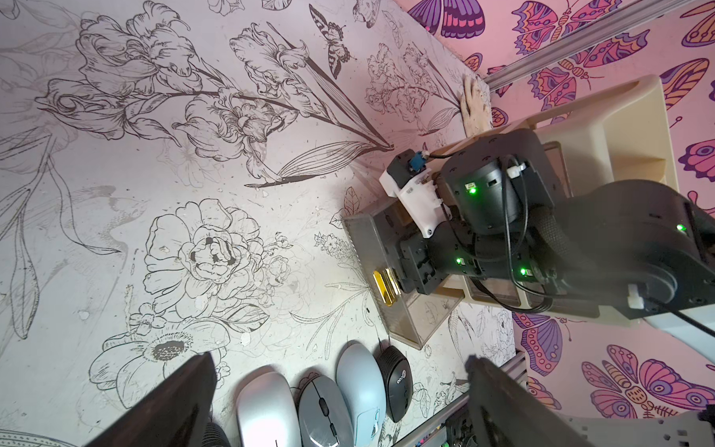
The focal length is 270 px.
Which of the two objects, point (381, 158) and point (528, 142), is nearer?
point (528, 142)

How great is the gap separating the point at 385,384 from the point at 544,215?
0.911 feet

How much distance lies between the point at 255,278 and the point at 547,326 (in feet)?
2.599

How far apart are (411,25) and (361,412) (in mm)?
638

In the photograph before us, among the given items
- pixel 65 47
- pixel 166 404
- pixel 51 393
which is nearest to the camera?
pixel 166 404

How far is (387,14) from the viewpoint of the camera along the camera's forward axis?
49.5 cm

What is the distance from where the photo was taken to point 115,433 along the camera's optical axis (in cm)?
5.9

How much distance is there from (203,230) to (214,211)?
0.066 feet

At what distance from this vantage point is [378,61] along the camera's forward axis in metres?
0.461

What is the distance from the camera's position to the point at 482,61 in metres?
0.753

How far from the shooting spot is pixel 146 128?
0.225m

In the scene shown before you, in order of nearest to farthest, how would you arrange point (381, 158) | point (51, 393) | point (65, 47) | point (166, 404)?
point (166, 404) → point (51, 393) → point (65, 47) → point (381, 158)

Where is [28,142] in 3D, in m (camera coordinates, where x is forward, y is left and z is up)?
(0.175, 0.235, 0.054)

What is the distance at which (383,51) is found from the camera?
0.473m

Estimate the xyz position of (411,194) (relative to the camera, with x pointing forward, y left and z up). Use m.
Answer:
(0.306, -0.059, 0.031)

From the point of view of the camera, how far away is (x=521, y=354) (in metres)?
0.752

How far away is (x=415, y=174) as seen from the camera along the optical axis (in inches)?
12.34

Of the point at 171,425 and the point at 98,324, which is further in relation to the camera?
the point at 98,324

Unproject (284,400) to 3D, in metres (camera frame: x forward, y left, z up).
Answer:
(0.265, 0.074, -0.166)

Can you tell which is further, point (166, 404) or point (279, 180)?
point (279, 180)

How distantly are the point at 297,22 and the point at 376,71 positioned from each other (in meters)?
0.152

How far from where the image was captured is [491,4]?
586 millimetres

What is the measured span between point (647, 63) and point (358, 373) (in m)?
0.850
